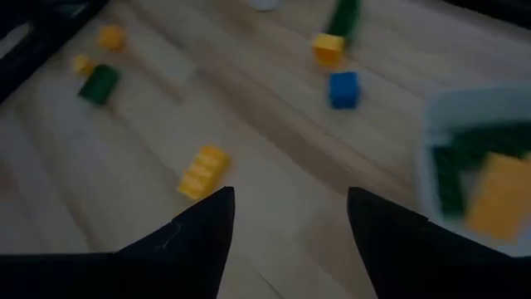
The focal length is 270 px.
Which way in the image should the yellow brick seen at (499, 213) be dragged so it ends up nearer the small yellow block seen at (328, 44), left or right?
Left
If someone named the wrong side of the yellow brick seen at (499, 213) for the small yellow block seen at (328, 44) from the camera's view, which side would a correction say: left or right?
Left
Counting pixel rows from the top of the image, which of the yellow brick seen at (499, 213) or the small yellow block seen at (328, 44) has the lower row index?
The small yellow block
Would a student be correct in claiming the camera is closer to the yellow brick seen at (499, 213) than to the small yellow block seen at (328, 44)?
Yes
